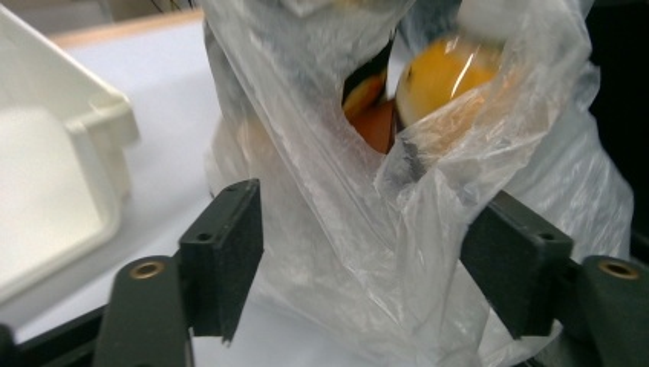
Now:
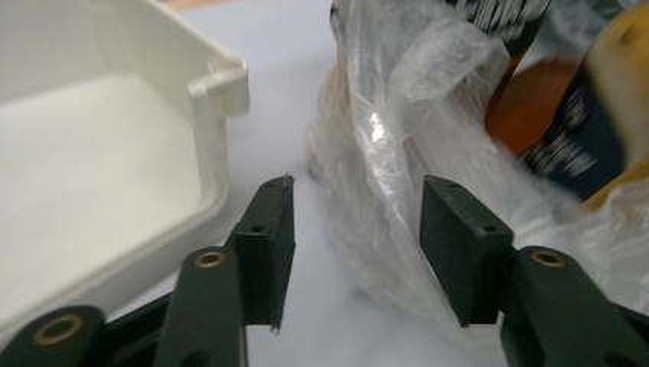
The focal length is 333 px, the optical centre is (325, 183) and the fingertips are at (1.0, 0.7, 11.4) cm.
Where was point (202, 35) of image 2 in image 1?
[90, 75]
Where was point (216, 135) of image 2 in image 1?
[103, 166]
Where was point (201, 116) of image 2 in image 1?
[83, 151]
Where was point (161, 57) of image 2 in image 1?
[61, 92]
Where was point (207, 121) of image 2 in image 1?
[91, 155]
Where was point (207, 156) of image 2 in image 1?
[94, 185]
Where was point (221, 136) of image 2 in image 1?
[115, 165]
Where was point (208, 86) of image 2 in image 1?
[88, 123]
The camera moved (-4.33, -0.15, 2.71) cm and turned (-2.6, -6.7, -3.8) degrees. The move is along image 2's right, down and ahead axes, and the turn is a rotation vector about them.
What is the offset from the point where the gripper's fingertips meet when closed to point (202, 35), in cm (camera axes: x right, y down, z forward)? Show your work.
Match in image 1: (90, 75)
Lens distortion: small
Corrected for the turn = (90, 75) rotated by (2.6, 6.7, 3.8) degrees = (148, 53)
Parallax in x = 148 - 202 = -54 px
Pixels from centre = 148 - 325 = -177 px
Depth = (focal length × move right - pixels from centre × move ahead) / parallax = (333 × (-4.33) - (-177) × 2.71) / (-54) = (-1441.89 - (-479.67)) / (-54) = -962.22 / (-54) = 17.8 cm
Right of the camera = (x - centre x) × depth / focal length = (202 - 325) × 17.8 / 333 = -6.6 cm
Down from the camera = (y - centre y) × depth / focal length = (35 - 183) × 17.8 / 333 = -7.9 cm
From the fingertips = (right, down, depth) - fingertips = (-6.6, -7.9, 17.8) - (1.0, 0.7, 11.4) = (-7.6, -8.6, 6.4) cm
Would closing now pinch that exact spot? no
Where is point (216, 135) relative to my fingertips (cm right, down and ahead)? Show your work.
Match in image 1: (103, 166)
Lens distortion: small
Corrected for the turn = (103, 166) rotated by (2.6, 6.7, 3.8) degrees = (157, 140)
Parallax in x = 157 - 216 = -59 px
Pixels from centre = 157 - 325 = -168 px
Depth = (focal length × move right - pixels from centre × move ahead) / parallax = (333 × (-4.33) - (-168) × 2.71) / (-59) = (-1441.89 - (-455.28)) / (-59) = -986.61 / (-59) = 16.7 cm
Right of the camera = (x - centre x) × depth / focal length = (216 - 325) × 16.7 / 333 = -5.5 cm
Down from the camera = (y - centre y) × depth / focal length = (135 - 183) × 16.7 / 333 = -2.4 cm
From the fingertips = (right, down, depth) - fingertips = (-5.5, -2.4, 16.7) - (1.0, 0.7, 11.4) = (-6.5, -3.1, 5.3) cm
Would closing now pinch that exact spot? no
